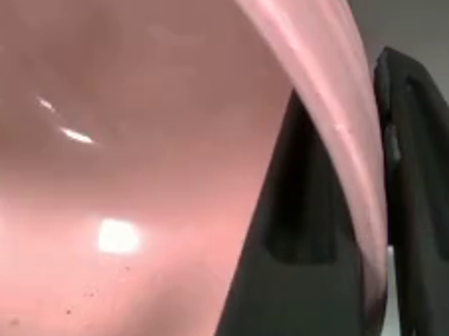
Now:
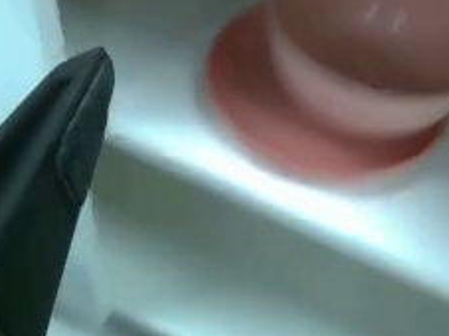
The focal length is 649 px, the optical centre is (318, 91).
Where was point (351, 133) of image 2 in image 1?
hidden
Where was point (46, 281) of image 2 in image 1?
on the gripper
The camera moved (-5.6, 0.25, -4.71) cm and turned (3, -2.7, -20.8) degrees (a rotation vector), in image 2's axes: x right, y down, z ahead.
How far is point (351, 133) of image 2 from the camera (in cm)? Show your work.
In image 1: hidden, so can't triangulate
Depth by eye: about 38.4 cm
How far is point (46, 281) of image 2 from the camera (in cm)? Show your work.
In image 1: it moves with the camera, so can't triangulate
Depth by eye: about 9.5 cm
